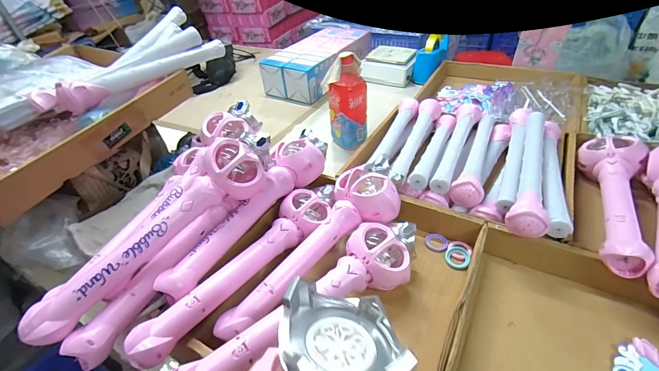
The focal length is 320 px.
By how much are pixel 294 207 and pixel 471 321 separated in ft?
1.014

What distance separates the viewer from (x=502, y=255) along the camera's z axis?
1.677ft

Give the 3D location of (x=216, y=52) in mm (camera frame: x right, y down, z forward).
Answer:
(-240, -284, 678)

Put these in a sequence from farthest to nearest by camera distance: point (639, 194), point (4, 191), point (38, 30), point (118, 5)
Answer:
point (118, 5) → point (38, 30) → point (639, 194) → point (4, 191)

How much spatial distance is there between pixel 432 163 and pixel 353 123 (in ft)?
0.729

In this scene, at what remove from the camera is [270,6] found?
7.047 feet

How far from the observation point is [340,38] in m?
1.154

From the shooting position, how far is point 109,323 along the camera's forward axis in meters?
0.389

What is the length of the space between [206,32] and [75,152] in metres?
2.389

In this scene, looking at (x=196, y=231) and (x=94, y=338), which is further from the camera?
(x=196, y=231)

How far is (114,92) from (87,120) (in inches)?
2.56

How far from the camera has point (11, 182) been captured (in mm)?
431

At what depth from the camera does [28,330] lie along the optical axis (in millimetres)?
351

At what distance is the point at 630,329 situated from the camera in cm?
41.1

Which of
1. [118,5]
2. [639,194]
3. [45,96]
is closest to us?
[45,96]

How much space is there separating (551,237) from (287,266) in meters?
0.399

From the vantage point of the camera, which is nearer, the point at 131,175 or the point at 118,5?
the point at 131,175

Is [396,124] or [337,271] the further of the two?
[396,124]

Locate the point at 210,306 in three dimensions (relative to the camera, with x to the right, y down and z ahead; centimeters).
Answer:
(-15.4, 15.6, 41.2)

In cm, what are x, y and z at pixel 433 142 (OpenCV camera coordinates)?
(23.0, -9.5, 70.4)

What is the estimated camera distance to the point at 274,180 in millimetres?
539

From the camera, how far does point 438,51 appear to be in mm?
1012

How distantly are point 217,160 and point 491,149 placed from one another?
552 mm
